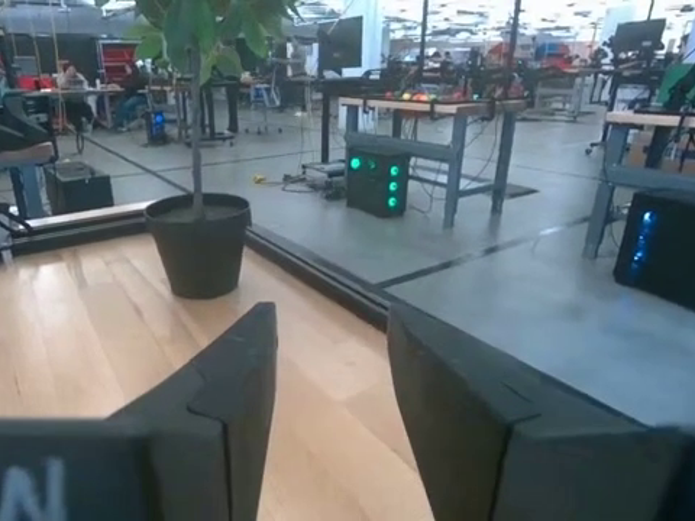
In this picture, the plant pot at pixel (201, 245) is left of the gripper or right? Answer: left
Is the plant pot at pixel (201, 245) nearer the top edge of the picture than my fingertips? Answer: yes
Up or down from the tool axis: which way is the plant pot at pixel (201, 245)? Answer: down
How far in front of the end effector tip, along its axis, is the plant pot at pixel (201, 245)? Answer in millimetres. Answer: 382 millimetres
